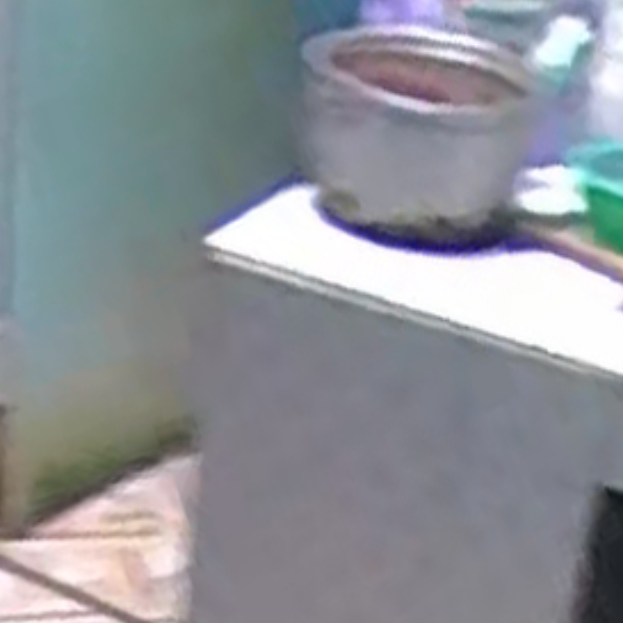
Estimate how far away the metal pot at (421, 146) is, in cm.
179.5
